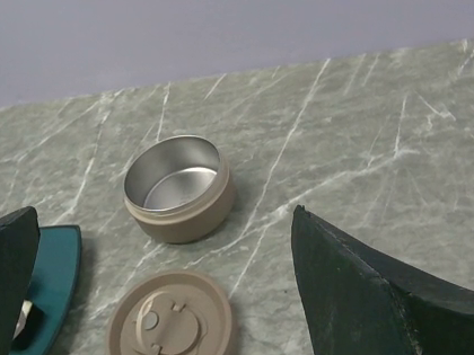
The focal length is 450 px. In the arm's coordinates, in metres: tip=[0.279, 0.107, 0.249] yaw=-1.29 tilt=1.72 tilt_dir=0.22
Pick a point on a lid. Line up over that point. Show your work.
Lid: at (173, 327)
Going straight down, the gripper lands: below the picture
Error right in the picture ≈ -0.083 m
Error up in the picture ≈ 0.093 m
Picture right, in the arm's axes = (cos(yaw), sin(yaw)) = (cos(-1.29), sin(-1.29)) = (0.277, -0.961)
Picture up, in the arm's axes = (-sin(yaw), cos(yaw)) = (0.961, 0.277)
Move = error right × picture right + error up × picture up = -0.083 × (0.277, -0.961) + 0.093 × (0.961, 0.277) = (0.066, 0.106) m
Goal = tip + move = (0.279, 0.107) + (0.066, 0.106) = (0.345, 0.213) m
Distance to move = √(0.066² + 0.106²) = 0.125 m
Lined up already (within 0.02 m)? 0.125 ≥ 0.02, so no
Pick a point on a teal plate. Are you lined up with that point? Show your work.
Teal plate: at (54, 273)
Going straight down, the gripper lands: below the picture
Error right in the picture ≈ -0.217 m
Error up in the picture ≈ 0.177 m
Picture right, in the arm's axes = (cos(yaw), sin(yaw)) = (cos(-1.29), sin(-1.29)) = (0.277, -0.961)
Picture up, in the arm's axes = (-sin(yaw), cos(yaw)) = (0.961, 0.277)
Move = error right × picture right + error up × picture up = -0.217 × (0.277, -0.961) + 0.177 × (0.961, 0.277) = (0.110, 0.258) m
Goal = tip + move = (0.279, 0.107) + (0.110, 0.258) = (0.389, 0.365) m
Distance to move = √(0.110² + 0.258²) = 0.280 m
Lined up (within 0.02 m)? 0.280 ≥ 0.02, so no
